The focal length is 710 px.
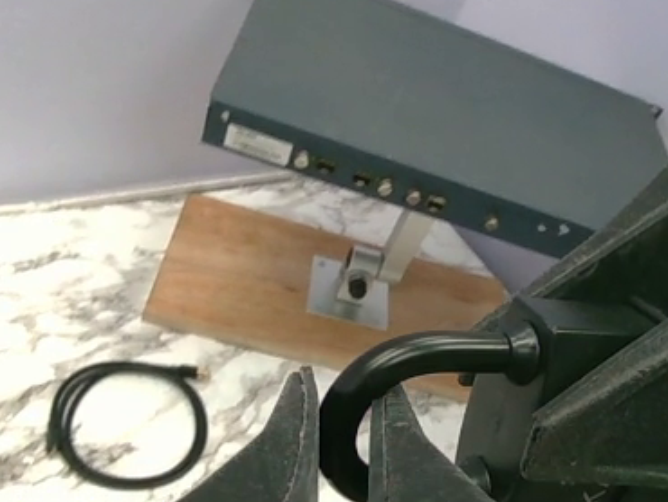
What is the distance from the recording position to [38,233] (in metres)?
0.809

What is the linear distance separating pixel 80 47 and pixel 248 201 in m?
0.295

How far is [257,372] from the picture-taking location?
0.756m

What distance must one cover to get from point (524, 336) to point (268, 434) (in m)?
0.059

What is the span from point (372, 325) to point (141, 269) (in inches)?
10.67

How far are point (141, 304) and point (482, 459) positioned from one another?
2.198 feet

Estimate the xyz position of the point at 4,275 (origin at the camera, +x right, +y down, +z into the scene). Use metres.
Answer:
(-0.339, 0.027, 0.755)

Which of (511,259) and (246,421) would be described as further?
(511,259)

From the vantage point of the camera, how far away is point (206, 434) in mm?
681

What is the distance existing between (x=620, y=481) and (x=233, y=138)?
46.1cm

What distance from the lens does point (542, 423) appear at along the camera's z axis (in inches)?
5.02

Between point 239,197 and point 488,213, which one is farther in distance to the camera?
point 239,197

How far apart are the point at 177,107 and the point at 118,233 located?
0.163 m

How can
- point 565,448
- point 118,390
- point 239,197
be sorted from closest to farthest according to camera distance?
point 565,448 < point 118,390 < point 239,197

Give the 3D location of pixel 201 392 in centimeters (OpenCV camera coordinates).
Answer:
(-13.3, 14.4, 71.7)

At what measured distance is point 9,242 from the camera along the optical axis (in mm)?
789

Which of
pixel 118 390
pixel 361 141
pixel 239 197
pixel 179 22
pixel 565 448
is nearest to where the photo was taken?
pixel 565 448

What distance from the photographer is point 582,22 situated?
2.830ft

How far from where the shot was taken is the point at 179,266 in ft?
2.693

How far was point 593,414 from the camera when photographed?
0.127 meters

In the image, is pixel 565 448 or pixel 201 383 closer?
pixel 565 448

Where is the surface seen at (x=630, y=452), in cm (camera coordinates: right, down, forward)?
(5.8, 4.0, 13.2)

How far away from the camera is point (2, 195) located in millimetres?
816
